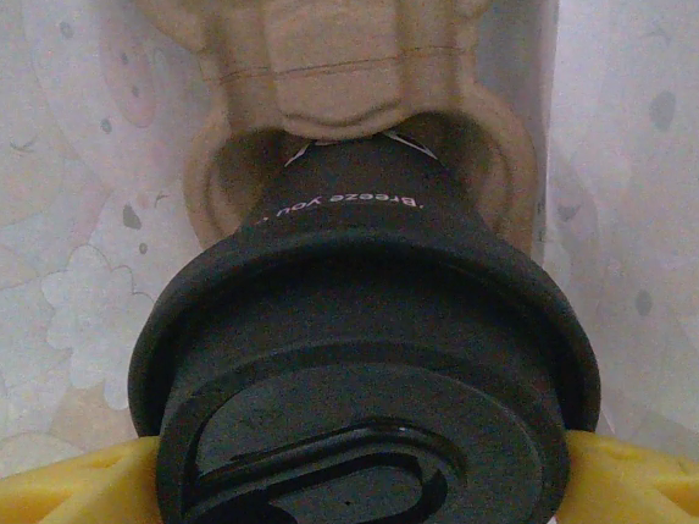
For the brown moulded-pulp carrier and the black lidded cup to be equally far from the camera by moving only the brown moulded-pulp carrier, should the brown moulded-pulp carrier go toward the camera or away from the camera?
[a] toward the camera [b] away from the camera
[a]
For the black lidded cup and the brown moulded-pulp carrier to be equally far from the camera by moving only the black lidded cup, should the black lidded cup go away from the camera or toward the camera?
[a] toward the camera [b] away from the camera
[b]
